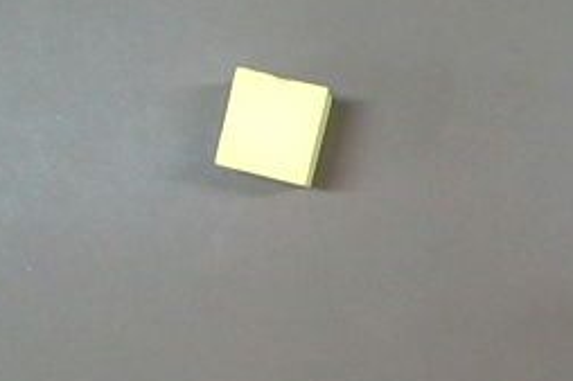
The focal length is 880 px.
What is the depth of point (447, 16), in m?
0.60
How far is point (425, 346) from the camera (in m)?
0.63
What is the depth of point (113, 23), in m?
0.59
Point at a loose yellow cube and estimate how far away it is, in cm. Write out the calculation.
Position in the image: (276, 129)
Edge pixels: (262, 179), (286, 78)
Size in the image = sqrt((286 - 262)**2 + (179 - 78)**2) = 104 px
Real size ~ 6.5 cm
Depth = focal length * real size / size in the image = 880 * 6.5 / 104 = 55.0 cm
